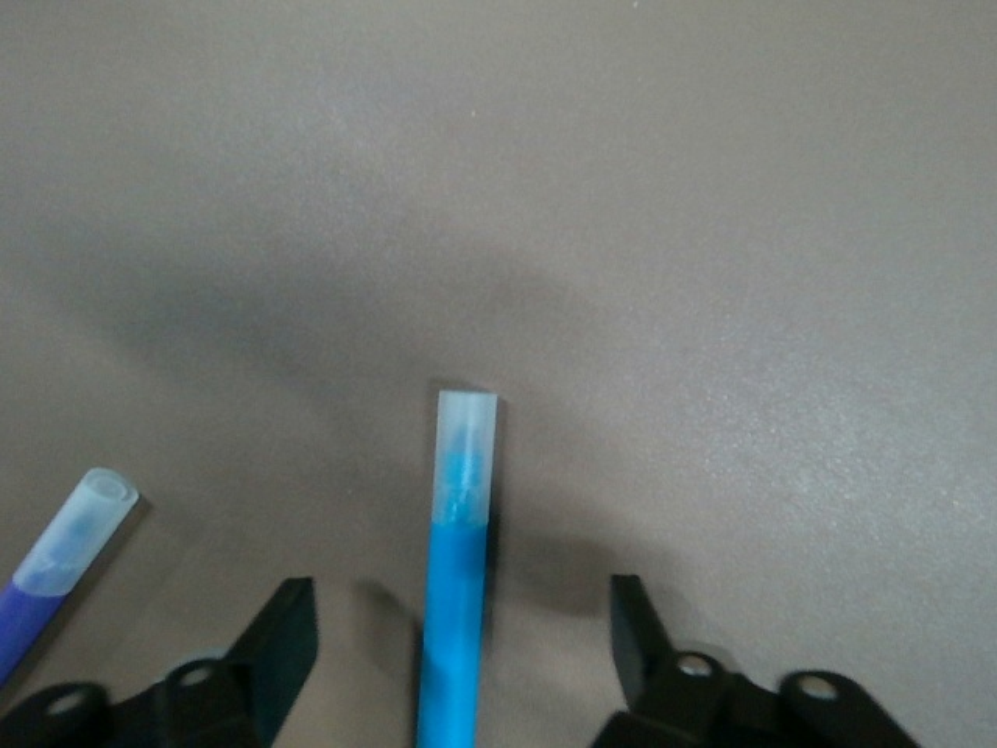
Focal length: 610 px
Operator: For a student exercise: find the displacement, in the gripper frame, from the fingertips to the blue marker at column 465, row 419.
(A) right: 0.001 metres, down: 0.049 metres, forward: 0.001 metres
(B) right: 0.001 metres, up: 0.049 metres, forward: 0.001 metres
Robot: B
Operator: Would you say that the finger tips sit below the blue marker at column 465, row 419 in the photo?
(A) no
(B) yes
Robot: B
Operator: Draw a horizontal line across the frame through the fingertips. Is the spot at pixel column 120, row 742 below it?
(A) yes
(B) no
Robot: A
